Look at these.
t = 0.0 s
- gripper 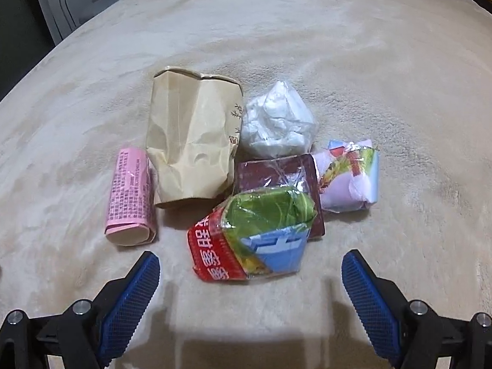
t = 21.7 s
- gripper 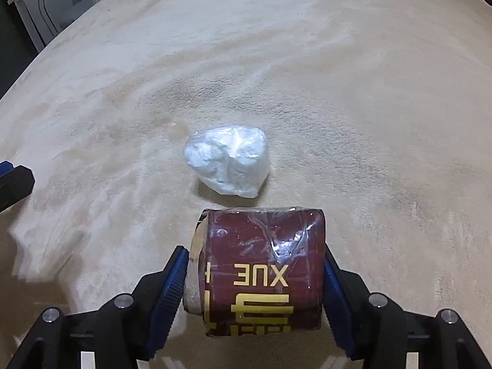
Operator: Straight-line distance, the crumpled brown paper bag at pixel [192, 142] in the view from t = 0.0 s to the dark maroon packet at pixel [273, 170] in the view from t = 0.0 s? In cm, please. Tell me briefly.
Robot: approx 5.3 centimetres
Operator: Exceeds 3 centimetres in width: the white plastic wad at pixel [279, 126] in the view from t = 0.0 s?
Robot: Yep
